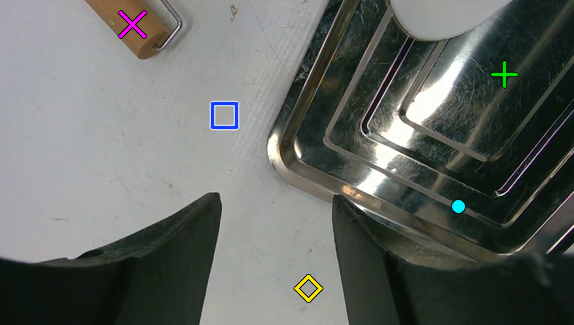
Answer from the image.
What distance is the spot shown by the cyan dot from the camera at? 247 millimeters
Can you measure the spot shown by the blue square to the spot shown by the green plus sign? 215 millimeters
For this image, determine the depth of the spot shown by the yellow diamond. 294 millimeters
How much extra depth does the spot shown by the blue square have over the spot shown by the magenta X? 43 millimeters
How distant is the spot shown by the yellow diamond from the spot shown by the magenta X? 274 millimeters
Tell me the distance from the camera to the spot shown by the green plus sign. 211 millimeters
